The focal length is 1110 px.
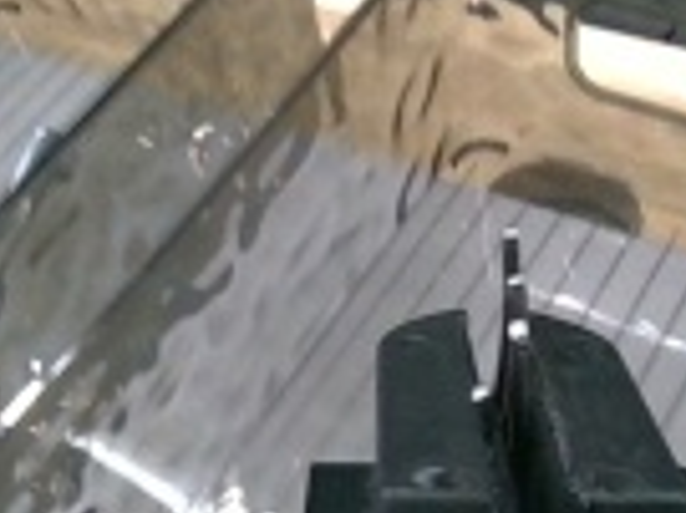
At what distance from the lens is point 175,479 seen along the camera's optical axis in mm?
253

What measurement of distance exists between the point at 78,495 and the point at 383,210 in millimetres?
117

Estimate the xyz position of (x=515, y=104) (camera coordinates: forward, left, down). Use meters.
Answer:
(0.304, -0.048, -0.041)

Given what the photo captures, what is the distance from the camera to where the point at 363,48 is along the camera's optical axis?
0.853ft

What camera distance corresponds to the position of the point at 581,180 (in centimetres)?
30.4

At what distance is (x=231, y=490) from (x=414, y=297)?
7.1cm

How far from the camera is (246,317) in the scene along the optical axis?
25.5 centimetres

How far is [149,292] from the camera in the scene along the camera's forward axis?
0.220m

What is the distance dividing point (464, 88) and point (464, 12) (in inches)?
0.96

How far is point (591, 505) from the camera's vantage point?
0.234 ft

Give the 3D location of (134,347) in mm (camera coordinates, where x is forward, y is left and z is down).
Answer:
(222, 41, 19)

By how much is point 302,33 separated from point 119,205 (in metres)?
0.081

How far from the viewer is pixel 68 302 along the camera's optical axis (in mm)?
260

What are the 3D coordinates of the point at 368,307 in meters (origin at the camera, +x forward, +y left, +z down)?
(0.295, -0.007, 0.014)

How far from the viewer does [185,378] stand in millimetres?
242

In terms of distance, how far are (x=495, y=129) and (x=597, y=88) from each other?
0.034 m

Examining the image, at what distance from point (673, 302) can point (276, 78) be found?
0.123m

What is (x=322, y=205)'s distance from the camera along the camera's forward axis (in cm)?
26.9
